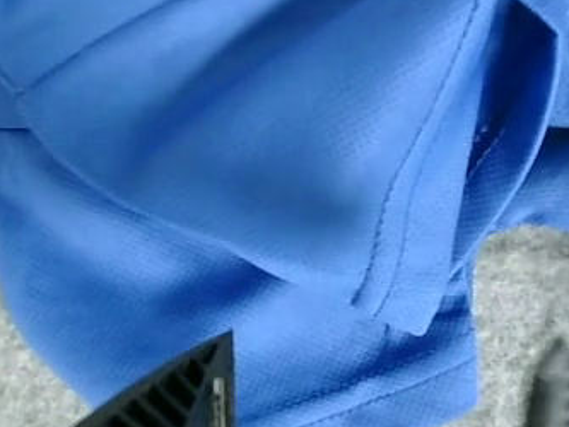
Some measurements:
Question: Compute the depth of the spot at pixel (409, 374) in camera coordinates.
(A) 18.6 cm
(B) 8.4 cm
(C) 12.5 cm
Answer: A

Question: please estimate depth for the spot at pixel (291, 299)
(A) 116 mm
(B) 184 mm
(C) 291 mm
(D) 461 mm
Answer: B

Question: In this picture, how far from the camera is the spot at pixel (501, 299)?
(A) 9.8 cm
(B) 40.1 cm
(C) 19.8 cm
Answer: C

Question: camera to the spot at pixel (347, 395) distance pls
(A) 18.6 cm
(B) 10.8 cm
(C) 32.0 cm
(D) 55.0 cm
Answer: A

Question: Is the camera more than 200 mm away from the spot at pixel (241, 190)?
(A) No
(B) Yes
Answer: A

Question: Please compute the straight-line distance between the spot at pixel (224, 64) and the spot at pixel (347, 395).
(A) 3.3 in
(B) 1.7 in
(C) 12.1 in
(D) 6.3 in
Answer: A

